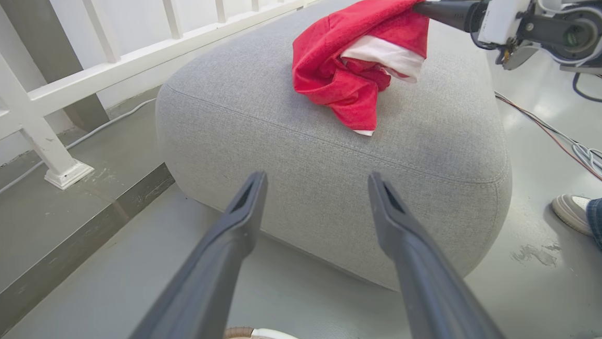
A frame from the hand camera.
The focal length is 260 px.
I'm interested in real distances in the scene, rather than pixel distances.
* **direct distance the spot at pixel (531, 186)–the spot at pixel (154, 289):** 1.01 meters.
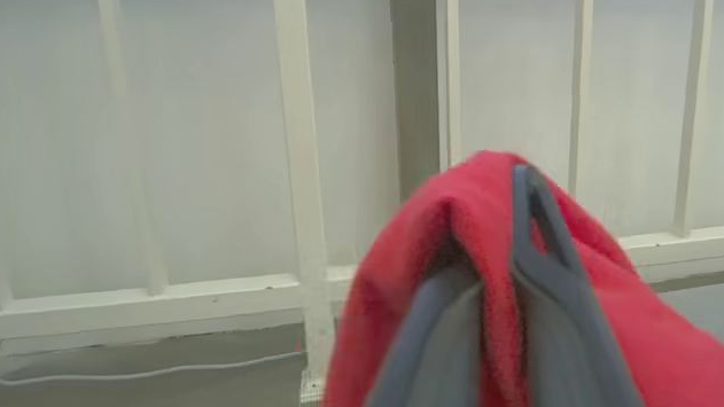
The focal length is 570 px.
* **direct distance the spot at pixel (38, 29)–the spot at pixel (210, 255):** 0.46 meters.
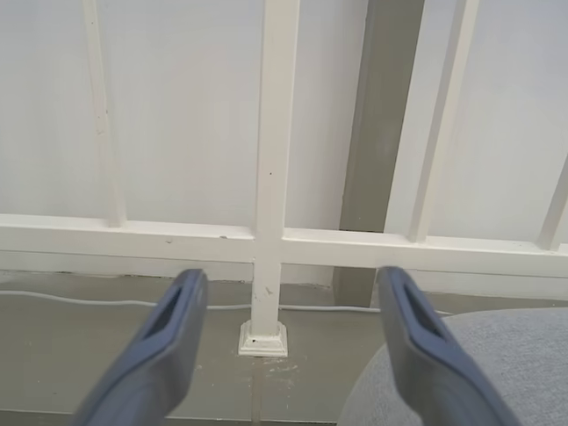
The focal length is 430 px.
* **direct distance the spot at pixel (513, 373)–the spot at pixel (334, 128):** 0.61 meters.
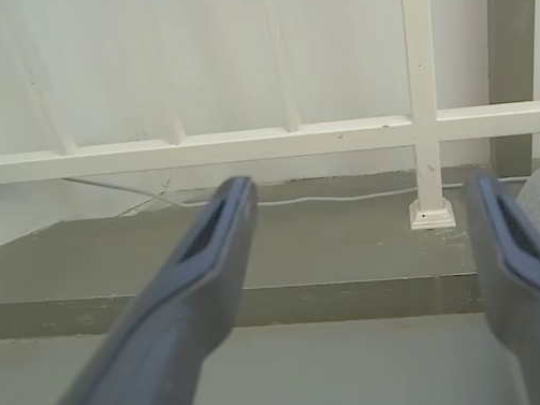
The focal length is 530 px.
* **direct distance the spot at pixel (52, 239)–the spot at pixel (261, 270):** 0.47 meters.
